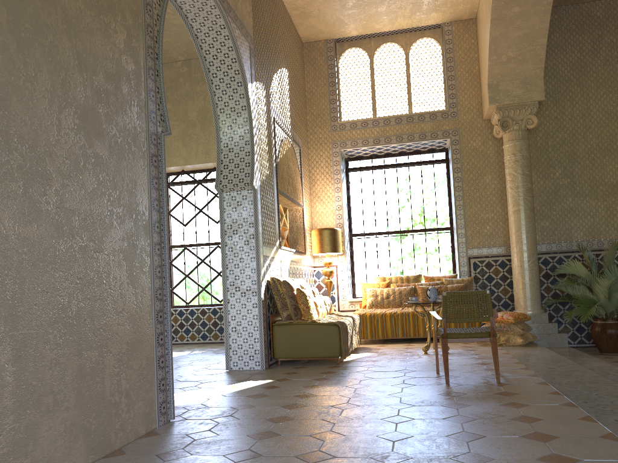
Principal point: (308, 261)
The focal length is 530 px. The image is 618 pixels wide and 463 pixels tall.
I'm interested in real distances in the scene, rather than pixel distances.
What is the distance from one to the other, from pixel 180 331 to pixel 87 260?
34.9ft

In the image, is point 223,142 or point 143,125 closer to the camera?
point 143,125

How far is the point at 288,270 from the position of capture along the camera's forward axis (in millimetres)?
11302

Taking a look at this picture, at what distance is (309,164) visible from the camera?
46.7 feet

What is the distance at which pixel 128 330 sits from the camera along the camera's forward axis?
4997mm

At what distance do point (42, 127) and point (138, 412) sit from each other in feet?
8.83

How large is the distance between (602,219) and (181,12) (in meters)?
10.4

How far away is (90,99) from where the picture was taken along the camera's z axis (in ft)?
15.1

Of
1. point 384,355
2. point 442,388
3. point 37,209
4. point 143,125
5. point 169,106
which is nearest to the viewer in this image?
point 37,209

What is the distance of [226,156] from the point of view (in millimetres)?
9354

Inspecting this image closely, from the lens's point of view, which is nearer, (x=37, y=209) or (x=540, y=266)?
(x=37, y=209)

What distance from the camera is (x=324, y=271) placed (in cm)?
1309

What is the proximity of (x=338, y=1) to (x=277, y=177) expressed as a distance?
485 centimetres

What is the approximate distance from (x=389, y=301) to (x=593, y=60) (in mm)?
7640

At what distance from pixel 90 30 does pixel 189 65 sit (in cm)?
1105

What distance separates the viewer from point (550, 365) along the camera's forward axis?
8088 mm

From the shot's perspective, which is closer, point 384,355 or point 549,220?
point 384,355

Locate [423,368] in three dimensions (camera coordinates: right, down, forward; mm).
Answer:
(1795, 1687, 8388)

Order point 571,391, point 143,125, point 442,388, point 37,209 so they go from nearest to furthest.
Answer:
point 37,209 < point 143,125 < point 571,391 < point 442,388

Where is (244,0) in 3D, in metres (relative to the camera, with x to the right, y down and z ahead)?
(-1.12, -4.55, 9.33)

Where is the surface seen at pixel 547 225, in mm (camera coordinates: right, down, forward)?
(5788, -863, 12959)

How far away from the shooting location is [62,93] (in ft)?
13.9

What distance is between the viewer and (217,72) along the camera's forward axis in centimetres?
901
